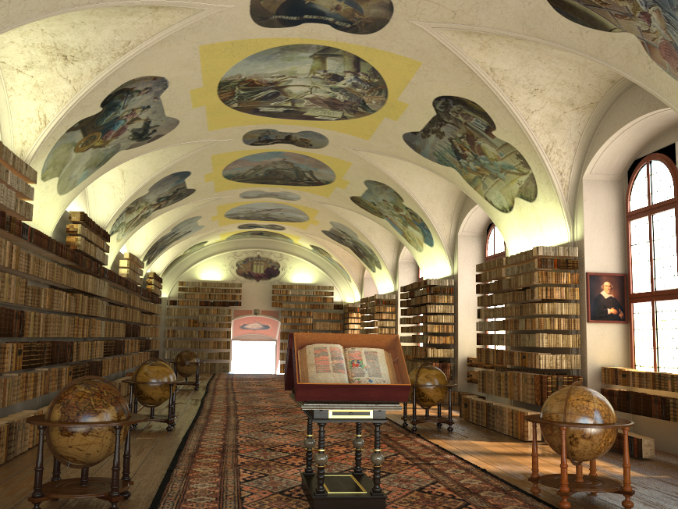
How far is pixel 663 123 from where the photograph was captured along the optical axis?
1256cm

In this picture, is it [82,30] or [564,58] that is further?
[564,58]

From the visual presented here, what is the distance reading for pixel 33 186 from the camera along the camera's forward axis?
13507 mm

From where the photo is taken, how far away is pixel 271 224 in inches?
1348

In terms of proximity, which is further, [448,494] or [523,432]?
[523,432]

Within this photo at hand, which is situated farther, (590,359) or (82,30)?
(590,359)

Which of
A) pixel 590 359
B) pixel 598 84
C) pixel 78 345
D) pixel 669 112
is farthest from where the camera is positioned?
pixel 78 345

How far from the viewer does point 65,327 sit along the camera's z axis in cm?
1522

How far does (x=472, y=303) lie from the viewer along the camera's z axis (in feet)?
71.1

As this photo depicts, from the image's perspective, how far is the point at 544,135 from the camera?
1376 centimetres

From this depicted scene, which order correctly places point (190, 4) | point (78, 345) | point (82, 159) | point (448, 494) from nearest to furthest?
1. point (448, 494)
2. point (190, 4)
3. point (82, 159)
4. point (78, 345)

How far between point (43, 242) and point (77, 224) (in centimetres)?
328

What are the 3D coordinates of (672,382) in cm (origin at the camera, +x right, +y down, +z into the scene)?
(548, 211, 1146)

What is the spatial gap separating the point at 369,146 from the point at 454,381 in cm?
793

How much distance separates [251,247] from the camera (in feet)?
127

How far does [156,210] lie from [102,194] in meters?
3.94

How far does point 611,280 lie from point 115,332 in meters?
15.0

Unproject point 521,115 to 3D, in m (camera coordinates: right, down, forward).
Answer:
(3.54, -2.70, 13.48)

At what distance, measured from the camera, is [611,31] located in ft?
32.7

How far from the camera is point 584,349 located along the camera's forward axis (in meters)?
13.8

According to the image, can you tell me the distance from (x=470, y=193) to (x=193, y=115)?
721 cm

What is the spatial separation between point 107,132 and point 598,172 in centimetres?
1026

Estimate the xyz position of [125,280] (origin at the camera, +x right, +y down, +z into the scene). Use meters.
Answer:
(-7.24, 0.89, 23.32)
